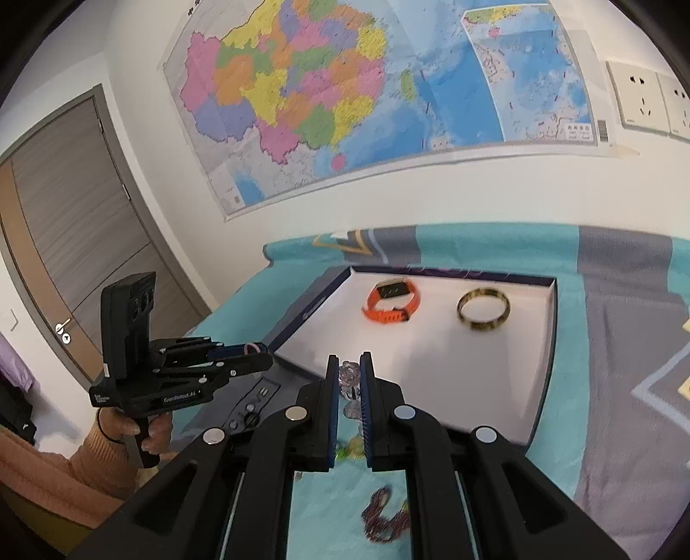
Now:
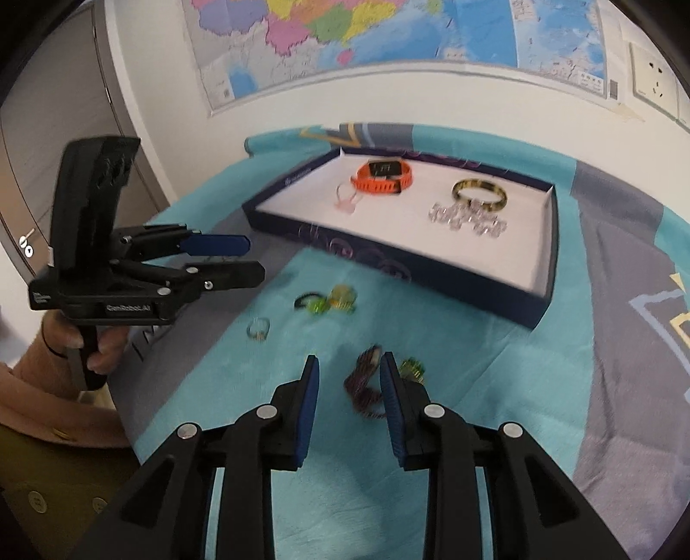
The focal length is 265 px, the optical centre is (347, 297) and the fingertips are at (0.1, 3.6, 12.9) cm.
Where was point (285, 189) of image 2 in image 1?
[304, 324]
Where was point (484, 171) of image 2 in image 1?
[487, 278]
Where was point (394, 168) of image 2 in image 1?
[402, 289]
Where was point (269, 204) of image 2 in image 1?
[290, 344]
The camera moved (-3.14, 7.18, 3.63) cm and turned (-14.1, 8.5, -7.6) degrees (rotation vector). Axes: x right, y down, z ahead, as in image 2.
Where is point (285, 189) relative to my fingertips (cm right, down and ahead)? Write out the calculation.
Match in image 1: (304, 324)
Lens distortion: too large to triangulate
Depth ≈ 30.1 cm
Right of the camera ≈ -7.6 cm
Down from the camera ≈ -13.4 cm
Offset = (right, down, depth) - fingertips = (-7.6, -13.4, 30.1) - (0.1, 3.6, 12.9) = (-7.7, -17.0, 17.2) cm
If I closed now, would that point be between the fingertips? no
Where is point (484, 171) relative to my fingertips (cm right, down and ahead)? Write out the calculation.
Match in image 1: (487, 278)
Lens distortion: too large to triangulate
Depth ≈ 24.7 cm
Right of the camera ≈ 15.6 cm
Down from the camera ≈ -14.3 cm
Offset = (right, down, depth) - fingertips = (15.6, -14.3, 24.7) - (0.1, 3.6, 12.9) = (15.5, -17.9, 11.8) cm
If I closed now, would that point be between the fingertips? no
